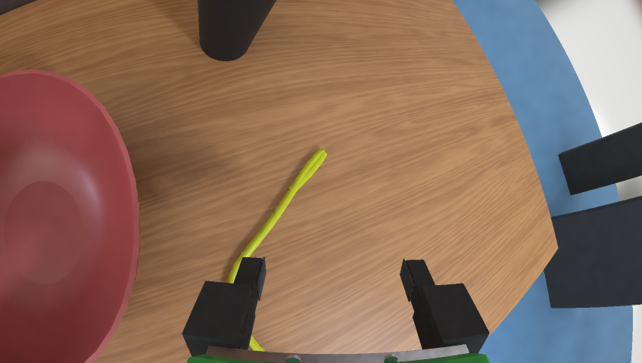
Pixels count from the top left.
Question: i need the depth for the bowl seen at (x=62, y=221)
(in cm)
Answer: I'd estimate 16.6 centimetres.

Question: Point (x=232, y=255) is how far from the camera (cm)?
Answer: Roughly 21.8 centimetres from the viewpoint.

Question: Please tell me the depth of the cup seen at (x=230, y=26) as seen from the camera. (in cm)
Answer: Approximately 20.1 centimetres.

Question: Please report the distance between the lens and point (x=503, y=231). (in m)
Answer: I'd estimate 0.354 metres.

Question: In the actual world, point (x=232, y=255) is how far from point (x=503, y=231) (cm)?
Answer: Roughly 33.9 centimetres.

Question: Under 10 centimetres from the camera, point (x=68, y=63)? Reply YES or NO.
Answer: NO

